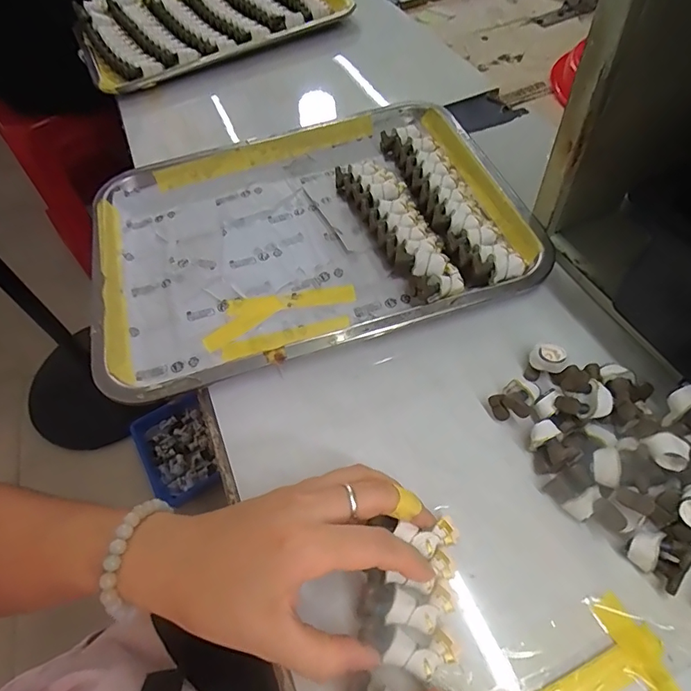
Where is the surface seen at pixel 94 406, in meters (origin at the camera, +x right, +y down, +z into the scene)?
(-0.664, 0.160, 1.225)

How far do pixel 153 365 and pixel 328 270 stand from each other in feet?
0.504

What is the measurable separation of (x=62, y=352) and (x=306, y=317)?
3.938ft

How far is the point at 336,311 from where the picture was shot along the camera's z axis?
35.8cm

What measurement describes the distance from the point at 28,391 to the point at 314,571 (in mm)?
1397

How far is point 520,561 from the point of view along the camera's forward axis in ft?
0.848

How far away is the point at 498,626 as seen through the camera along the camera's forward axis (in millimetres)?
243

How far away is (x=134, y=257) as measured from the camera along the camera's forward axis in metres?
0.408

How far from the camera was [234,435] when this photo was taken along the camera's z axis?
30.9cm

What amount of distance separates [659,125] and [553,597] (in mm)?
304

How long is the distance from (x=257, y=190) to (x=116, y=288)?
0.161 m

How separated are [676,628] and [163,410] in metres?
1.116

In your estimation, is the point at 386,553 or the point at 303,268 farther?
the point at 303,268

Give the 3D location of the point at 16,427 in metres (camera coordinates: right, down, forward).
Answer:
(-0.914, 0.227, 1.292)

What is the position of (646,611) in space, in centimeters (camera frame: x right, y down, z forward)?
(15.5, 13.7, 23.9)

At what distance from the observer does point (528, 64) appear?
22.00 inches

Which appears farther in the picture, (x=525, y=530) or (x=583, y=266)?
(x=583, y=266)

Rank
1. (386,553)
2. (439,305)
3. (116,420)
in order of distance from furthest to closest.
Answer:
(116,420) → (439,305) → (386,553)

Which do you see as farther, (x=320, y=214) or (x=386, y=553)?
(x=320, y=214)

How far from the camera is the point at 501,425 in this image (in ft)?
0.984

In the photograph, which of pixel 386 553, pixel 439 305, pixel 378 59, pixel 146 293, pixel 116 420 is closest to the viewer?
pixel 386 553

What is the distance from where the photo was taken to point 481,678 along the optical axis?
0.755 ft

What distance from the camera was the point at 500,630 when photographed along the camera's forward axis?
0.242 m
